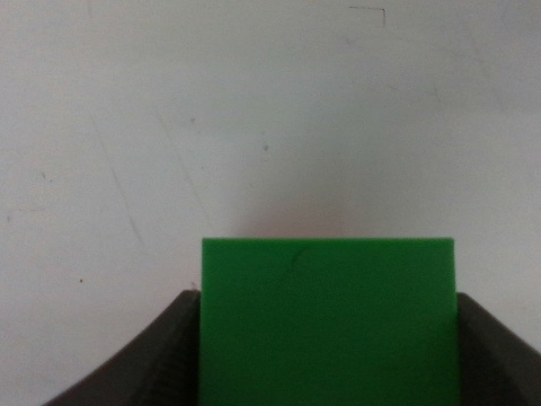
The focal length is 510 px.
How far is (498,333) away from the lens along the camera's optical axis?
0.096 metres

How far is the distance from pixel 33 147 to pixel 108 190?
0.031 meters

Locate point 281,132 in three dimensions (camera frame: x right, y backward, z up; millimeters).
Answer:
(4, -198, 27)

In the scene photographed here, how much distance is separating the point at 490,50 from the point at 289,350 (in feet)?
0.532

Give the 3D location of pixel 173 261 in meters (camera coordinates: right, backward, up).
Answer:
(-0.037, -0.194, -0.022)

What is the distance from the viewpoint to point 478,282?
201mm

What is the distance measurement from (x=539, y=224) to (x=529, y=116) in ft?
0.146

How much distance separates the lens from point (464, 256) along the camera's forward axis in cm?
20.1

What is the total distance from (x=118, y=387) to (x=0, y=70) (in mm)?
155

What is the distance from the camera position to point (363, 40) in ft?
0.664

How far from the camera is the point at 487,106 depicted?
205mm

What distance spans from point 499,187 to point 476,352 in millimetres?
126

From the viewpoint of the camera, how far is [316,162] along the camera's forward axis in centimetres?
19.9

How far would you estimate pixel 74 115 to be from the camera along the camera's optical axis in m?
0.192

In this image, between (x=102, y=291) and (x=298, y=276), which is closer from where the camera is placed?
(x=298, y=276)

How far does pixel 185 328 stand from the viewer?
0.102 metres

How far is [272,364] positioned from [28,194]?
0.128 metres

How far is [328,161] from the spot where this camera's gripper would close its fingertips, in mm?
95

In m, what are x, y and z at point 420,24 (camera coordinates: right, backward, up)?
(0.061, -0.205, 0.072)

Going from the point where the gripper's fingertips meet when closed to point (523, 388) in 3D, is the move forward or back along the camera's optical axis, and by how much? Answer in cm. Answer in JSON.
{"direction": "back", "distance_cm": 4.1}

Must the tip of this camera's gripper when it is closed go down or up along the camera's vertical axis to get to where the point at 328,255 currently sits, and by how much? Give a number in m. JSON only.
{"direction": "up", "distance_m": 0.020}

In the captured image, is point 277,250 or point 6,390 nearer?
point 277,250

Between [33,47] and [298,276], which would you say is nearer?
[298,276]

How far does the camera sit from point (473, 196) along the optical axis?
0.664ft

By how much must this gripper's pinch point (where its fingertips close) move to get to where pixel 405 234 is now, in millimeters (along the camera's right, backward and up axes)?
(42, -82, 19)
